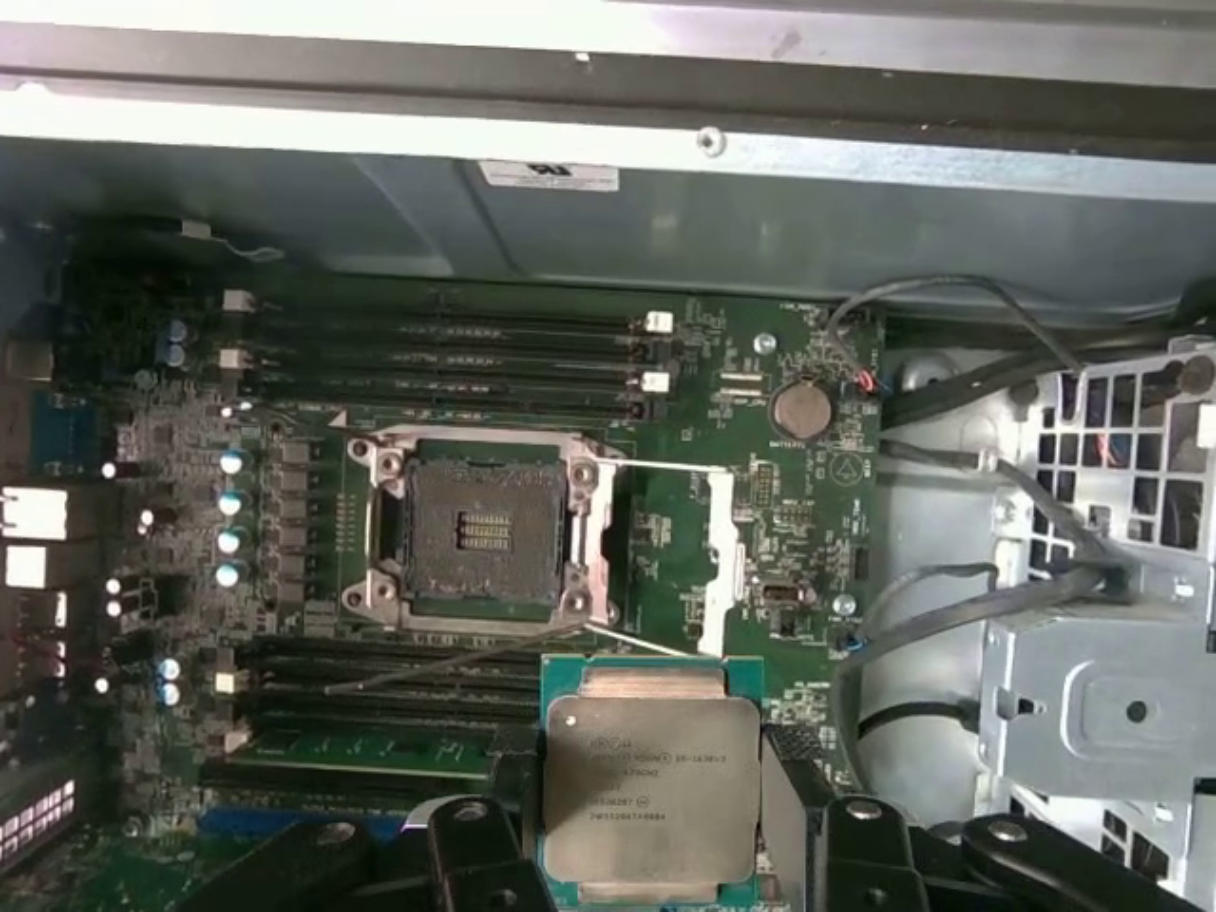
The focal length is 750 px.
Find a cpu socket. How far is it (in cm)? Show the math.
Position in the image: (487, 521)
Opposite edges: (365, 527), (602, 533)
Apparent span = sqrt((602 - 365)**2 + (533 - 527)**2) = 237 px
Physical span ~ 8.7 cm
Distance from the camera = focal length * physical span / apparent span = 750 * 8.7 / 237 = 27.5 cm
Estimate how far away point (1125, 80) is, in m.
0.126
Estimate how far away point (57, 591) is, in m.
0.266
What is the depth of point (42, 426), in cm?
26.9
